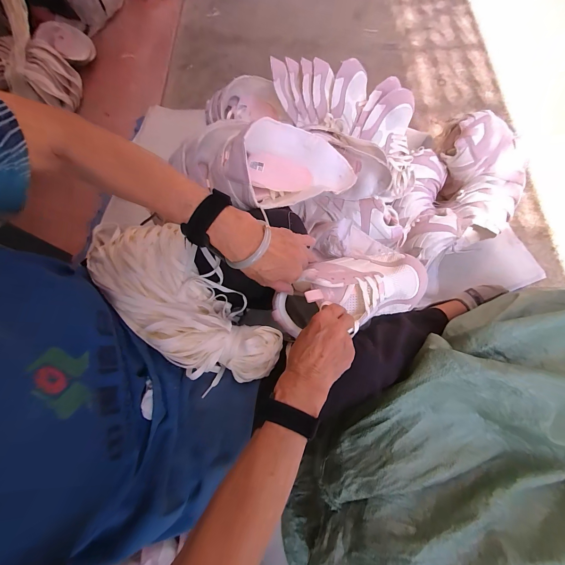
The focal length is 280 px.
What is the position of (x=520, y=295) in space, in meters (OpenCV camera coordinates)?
(0.455, 0.025, 0.530)

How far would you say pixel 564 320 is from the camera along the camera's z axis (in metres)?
0.440

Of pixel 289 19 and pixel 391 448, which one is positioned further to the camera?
pixel 289 19

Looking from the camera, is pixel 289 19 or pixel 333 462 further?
pixel 289 19

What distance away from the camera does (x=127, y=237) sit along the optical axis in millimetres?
401

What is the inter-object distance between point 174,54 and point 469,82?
1258mm

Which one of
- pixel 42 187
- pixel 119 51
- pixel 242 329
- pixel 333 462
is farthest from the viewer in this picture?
pixel 119 51

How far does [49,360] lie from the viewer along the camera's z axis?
245mm

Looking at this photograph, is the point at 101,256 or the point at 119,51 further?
the point at 119,51

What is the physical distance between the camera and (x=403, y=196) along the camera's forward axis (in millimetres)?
732

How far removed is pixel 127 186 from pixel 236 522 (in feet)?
1.044

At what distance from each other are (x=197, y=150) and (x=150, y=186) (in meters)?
0.255

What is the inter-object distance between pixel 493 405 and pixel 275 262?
1.376ft

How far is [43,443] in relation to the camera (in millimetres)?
209

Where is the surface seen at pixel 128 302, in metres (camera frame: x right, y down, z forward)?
(-0.199, 0.025, 0.357)

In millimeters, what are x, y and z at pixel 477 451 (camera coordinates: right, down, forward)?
(322, 277, 455)

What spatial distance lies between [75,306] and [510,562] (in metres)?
0.626

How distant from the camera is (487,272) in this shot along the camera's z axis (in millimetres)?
790

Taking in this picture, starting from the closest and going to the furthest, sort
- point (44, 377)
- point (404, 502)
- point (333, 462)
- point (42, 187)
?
point (44, 377), point (404, 502), point (333, 462), point (42, 187)

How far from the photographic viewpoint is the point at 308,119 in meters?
0.637

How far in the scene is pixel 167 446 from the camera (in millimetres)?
334

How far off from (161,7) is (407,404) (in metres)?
1.984

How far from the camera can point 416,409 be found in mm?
474
